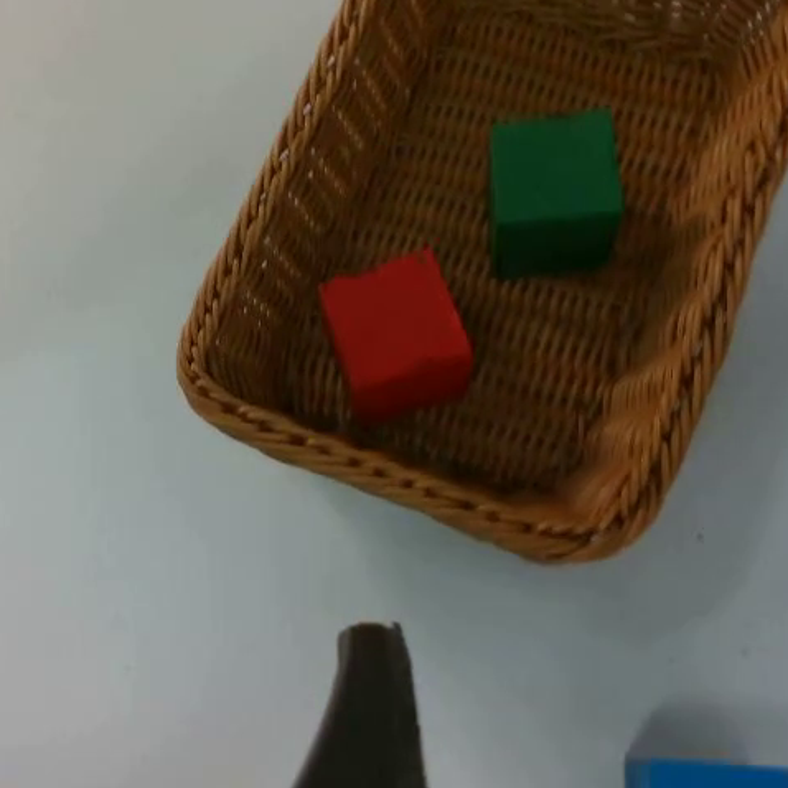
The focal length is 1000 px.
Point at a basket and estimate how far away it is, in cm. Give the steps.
Position in the image: (248, 264)
Edge pixels: (282, 127), (737, 307)
Apparent size = sqrt((737 - 282)**2 + (307 - 127)**2) = 489 px
Actual size ~ 19.6 cm
Distance from the camera = focal length * actual size / apparent size = 1000 * 19.6 / 489 = 40.1 cm
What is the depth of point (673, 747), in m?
0.394
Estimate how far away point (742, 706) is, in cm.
39.5
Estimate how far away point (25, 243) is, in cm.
50.7
